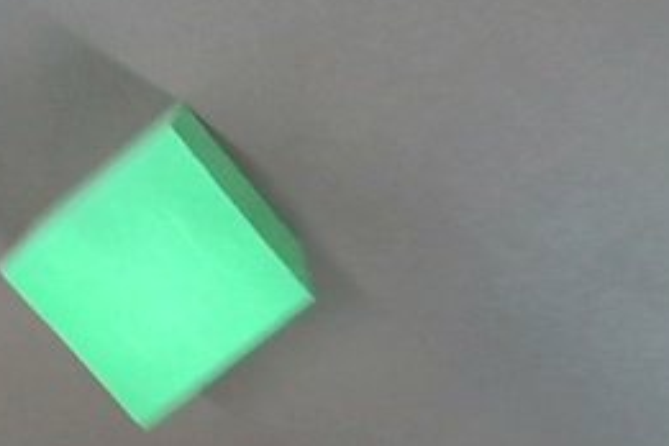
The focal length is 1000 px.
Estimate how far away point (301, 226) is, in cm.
32.6
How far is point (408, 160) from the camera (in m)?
0.32
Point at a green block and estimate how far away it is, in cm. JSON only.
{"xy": [165, 267], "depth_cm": 26.8}
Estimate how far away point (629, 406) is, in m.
0.34
